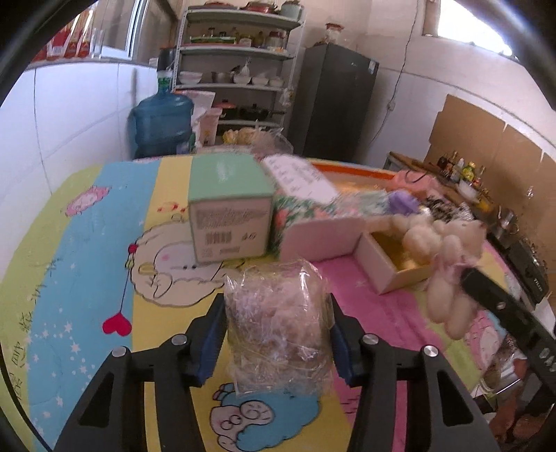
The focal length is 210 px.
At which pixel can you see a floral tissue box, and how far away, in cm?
[313, 209], 16.7 cm

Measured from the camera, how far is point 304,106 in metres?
1.673

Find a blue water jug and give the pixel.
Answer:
[162,122]

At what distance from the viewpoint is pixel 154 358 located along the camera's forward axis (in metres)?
0.064

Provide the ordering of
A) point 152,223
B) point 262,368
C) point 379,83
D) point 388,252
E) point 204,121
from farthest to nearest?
1. point 379,83
2. point 204,121
3. point 388,252
4. point 152,223
5. point 262,368

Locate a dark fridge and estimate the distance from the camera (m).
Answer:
(334, 104), 1.539 m

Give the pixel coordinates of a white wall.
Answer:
(70, 111)

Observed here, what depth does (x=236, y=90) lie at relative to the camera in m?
1.628

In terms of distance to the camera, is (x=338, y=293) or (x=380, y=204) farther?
(x=380, y=204)

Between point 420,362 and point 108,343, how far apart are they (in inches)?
7.41

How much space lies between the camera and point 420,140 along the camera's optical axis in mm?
1325

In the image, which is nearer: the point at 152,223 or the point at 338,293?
the point at 338,293

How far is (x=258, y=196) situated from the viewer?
153 millimetres

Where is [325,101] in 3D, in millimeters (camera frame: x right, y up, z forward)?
(421, 1213, 1508)

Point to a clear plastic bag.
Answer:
(276, 323)

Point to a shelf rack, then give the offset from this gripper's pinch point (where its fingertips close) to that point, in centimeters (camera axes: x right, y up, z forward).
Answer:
(240, 70), offset (-30.6, 151.2, 123.0)

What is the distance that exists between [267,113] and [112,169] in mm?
1798

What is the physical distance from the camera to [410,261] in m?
0.225

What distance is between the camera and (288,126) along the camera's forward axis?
2001 millimetres

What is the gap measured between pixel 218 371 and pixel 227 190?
12.7 centimetres

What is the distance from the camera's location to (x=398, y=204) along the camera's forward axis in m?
0.213

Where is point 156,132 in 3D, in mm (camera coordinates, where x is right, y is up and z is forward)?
(-483, 446, 680)

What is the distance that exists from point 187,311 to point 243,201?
0.302ft
